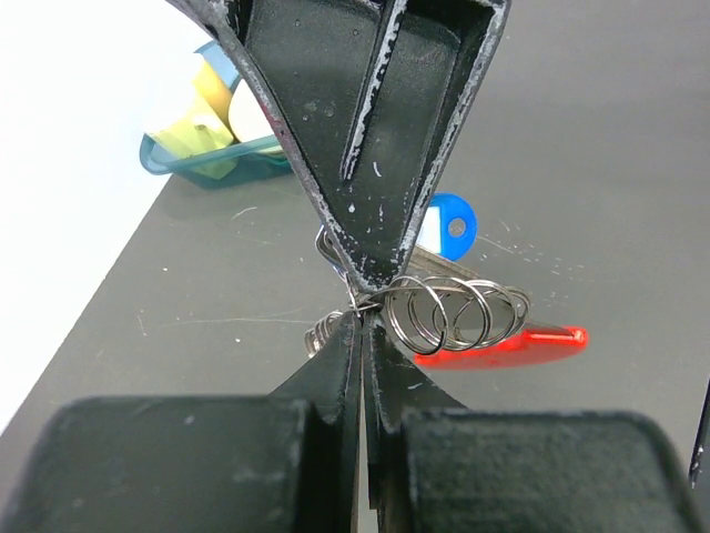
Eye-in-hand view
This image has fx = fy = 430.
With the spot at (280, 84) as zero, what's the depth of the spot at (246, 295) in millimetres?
About 396 millimetres
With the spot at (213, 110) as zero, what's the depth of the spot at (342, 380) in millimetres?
About -503 millimetres
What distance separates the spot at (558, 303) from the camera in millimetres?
About 352 millimetres
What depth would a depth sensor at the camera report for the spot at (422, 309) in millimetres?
About 151 millimetres
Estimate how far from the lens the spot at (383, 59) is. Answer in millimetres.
About 104 millimetres
